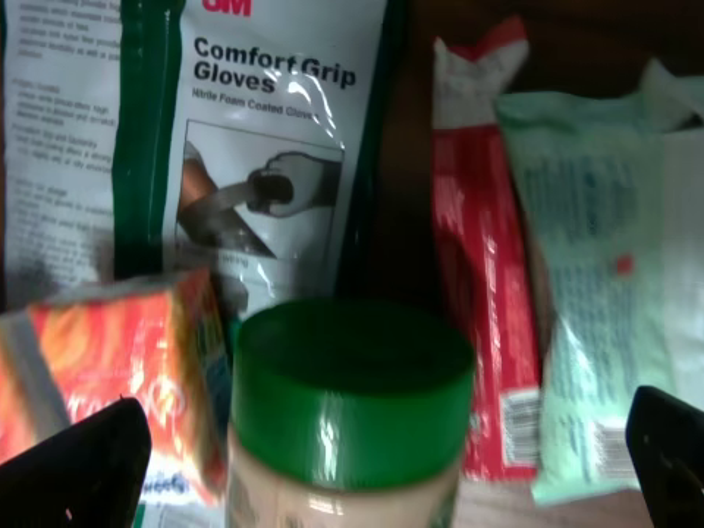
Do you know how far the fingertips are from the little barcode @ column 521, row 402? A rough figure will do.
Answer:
~3 inches
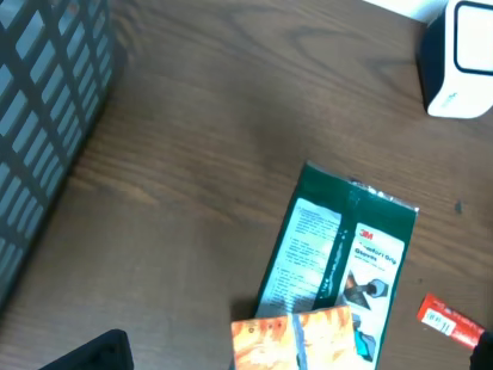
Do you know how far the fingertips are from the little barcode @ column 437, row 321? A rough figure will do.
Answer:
~15 inches
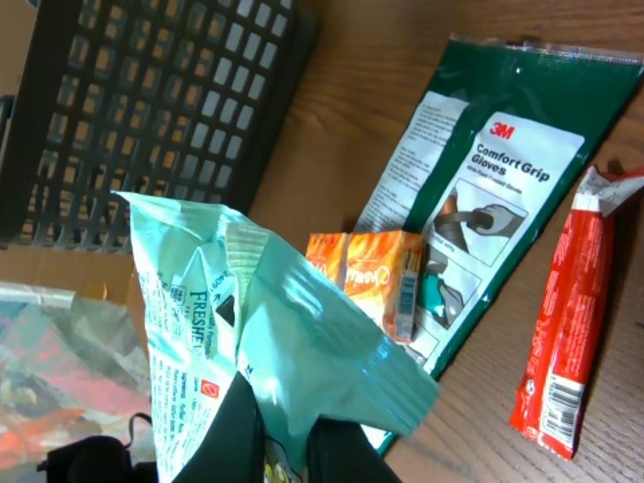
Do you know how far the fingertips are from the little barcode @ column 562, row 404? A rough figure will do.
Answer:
~8 inches
